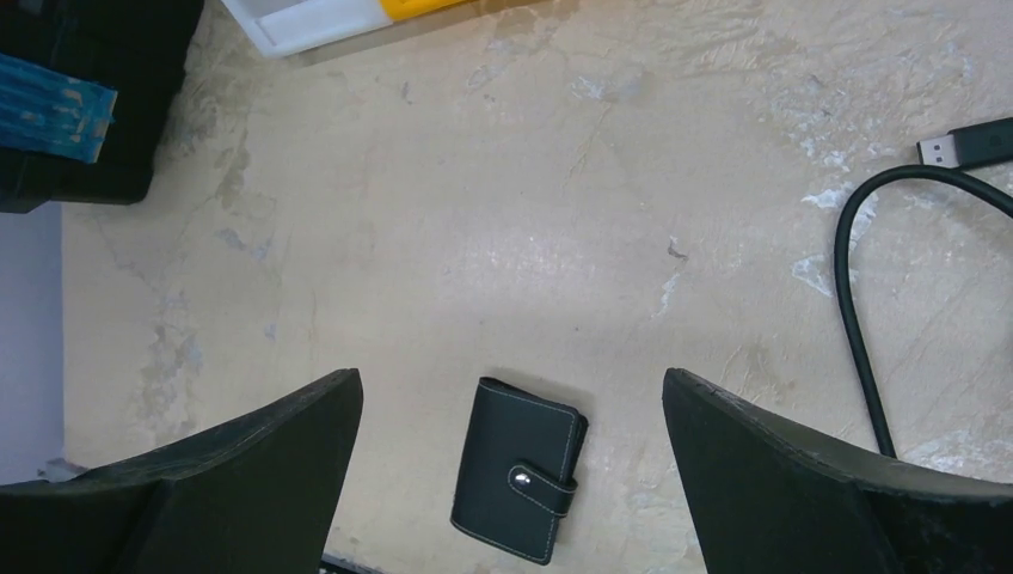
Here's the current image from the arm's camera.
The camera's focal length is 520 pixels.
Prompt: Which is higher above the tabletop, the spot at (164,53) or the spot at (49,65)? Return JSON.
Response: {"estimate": "spot at (49,65)"}

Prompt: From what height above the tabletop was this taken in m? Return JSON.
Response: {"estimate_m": 0.315}

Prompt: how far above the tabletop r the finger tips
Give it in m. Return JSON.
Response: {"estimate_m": 0.182}

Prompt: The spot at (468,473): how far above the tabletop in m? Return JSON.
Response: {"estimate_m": 0.017}

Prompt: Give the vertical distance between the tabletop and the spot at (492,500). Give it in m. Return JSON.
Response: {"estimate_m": 0.018}

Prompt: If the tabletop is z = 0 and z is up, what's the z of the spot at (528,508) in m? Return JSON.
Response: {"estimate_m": 0.019}

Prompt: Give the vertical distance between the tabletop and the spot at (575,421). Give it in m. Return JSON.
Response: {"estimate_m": 0.016}

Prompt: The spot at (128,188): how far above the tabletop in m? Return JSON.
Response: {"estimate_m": 0.023}

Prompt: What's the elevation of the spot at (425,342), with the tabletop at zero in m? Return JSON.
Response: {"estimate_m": 0.000}

